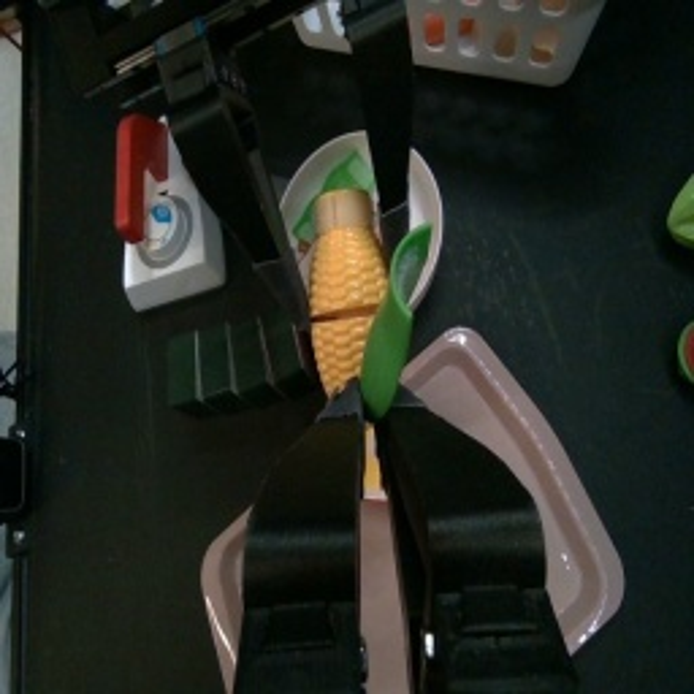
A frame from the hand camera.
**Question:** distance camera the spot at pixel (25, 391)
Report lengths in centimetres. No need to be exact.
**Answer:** 41

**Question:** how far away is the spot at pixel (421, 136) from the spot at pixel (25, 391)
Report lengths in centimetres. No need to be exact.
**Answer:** 42

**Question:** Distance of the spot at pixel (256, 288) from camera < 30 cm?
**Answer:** No.

